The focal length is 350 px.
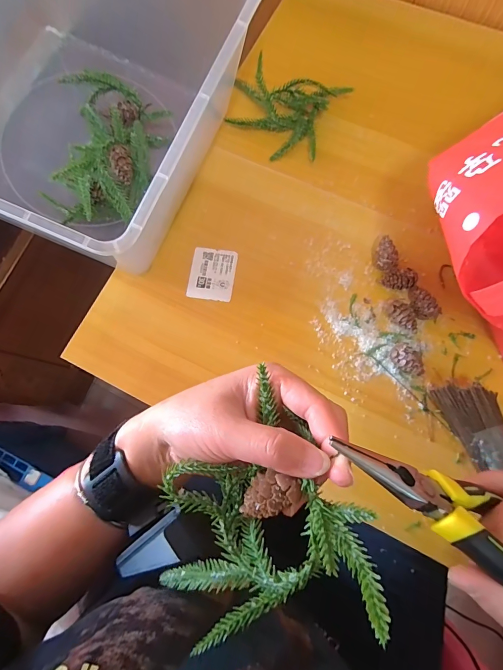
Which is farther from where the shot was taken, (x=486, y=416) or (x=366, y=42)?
(x=366, y=42)

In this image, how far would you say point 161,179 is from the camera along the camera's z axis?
0.25 meters

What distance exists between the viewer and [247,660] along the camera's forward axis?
0.18m

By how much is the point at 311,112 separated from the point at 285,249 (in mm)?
173

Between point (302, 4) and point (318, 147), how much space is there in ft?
0.73

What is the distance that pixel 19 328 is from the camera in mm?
582

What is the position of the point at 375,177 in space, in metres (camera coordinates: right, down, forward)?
(0.141, -0.180, 0.396)

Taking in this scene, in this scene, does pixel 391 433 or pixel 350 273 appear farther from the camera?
pixel 350 273

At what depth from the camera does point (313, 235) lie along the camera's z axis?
383mm

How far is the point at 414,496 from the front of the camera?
0.16 meters

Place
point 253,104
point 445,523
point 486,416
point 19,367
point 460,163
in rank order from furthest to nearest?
point 19,367, point 253,104, point 486,416, point 460,163, point 445,523

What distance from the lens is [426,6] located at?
450 mm

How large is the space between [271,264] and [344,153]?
162mm

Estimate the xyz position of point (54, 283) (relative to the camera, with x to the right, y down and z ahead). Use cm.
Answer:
(-34.7, -9.1, 61.3)

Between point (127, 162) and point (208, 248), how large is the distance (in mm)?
115

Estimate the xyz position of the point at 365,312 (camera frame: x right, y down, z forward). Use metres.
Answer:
(0.118, -0.023, 0.361)

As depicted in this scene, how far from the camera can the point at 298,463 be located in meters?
0.17

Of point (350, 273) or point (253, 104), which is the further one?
point (253, 104)

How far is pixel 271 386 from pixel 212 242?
0.808 ft

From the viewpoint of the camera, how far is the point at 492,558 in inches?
6.57

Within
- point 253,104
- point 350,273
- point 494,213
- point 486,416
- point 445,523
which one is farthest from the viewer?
point 253,104

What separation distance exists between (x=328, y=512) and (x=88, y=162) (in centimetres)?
35.9

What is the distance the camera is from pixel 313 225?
1.269 ft
